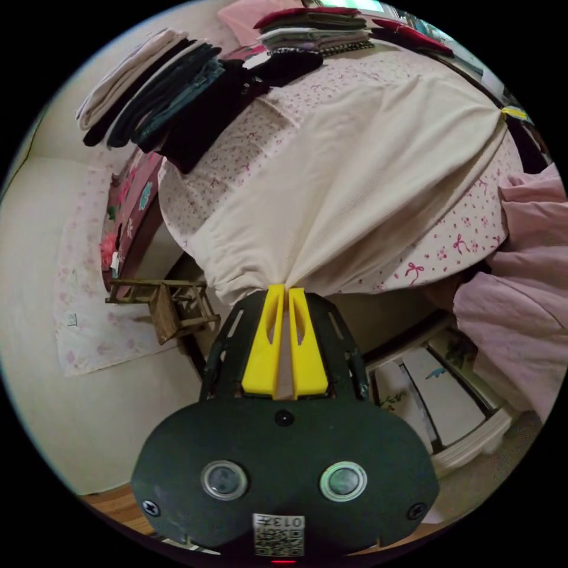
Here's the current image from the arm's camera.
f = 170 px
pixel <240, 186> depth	34.0 cm
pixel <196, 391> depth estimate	141.6 cm
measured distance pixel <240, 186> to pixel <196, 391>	190.9 cm
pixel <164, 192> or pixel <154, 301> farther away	Pixel <154, 301>
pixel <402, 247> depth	22.2 cm
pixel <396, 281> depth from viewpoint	23.6 cm
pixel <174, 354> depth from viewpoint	145.0 cm
